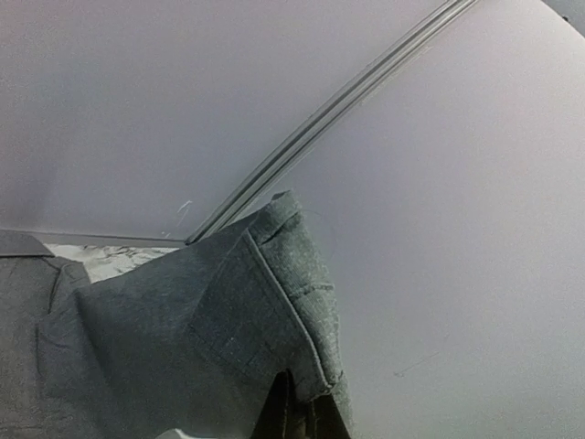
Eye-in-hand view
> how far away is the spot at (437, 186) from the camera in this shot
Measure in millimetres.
484
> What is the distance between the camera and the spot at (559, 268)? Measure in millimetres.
383
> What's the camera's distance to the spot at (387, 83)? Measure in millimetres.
533
